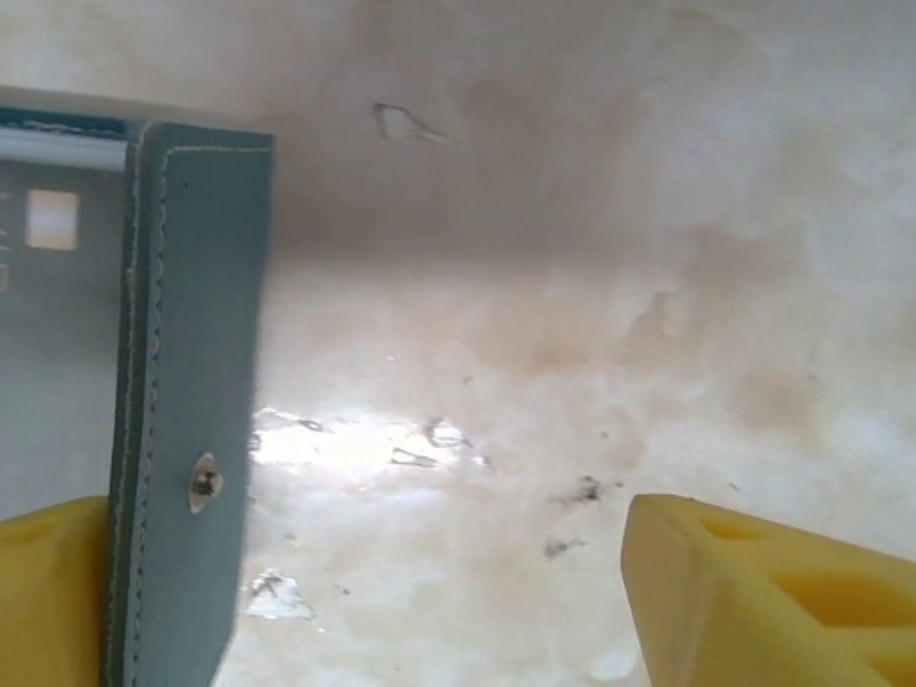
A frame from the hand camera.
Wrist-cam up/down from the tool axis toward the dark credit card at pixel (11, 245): Up.
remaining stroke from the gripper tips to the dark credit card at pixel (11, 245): 5.6 cm.
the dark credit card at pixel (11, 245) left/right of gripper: Left.
